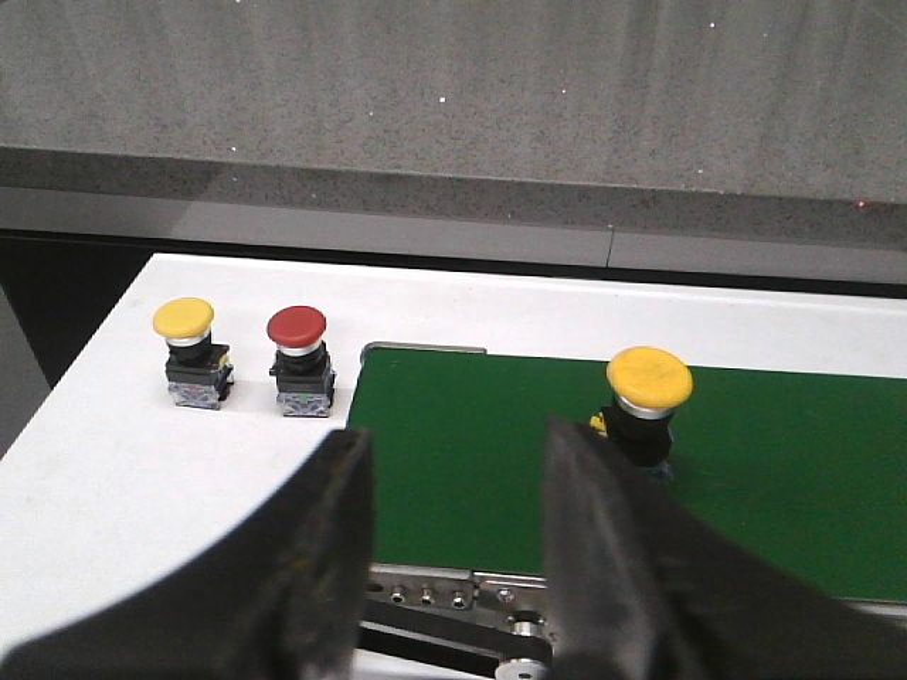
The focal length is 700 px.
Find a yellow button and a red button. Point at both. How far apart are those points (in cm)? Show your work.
Yellow button: at (646, 376), depth: about 33.9 cm
Red button: at (298, 326), depth: about 45.7 cm
Gap across the image: about 19.6 cm
Depth gap = 45.7 - 33.9 = 11.8 cm
Distance = sqrt(gap across the image^2 + depth gap^2) = sqrt(19.6^2 + 11.8^2) = 22.9 cm
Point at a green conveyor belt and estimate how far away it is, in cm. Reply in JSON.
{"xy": [788, 459], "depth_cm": 38.2}
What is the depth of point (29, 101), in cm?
67.3
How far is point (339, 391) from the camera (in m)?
0.516
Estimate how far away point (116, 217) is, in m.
0.640
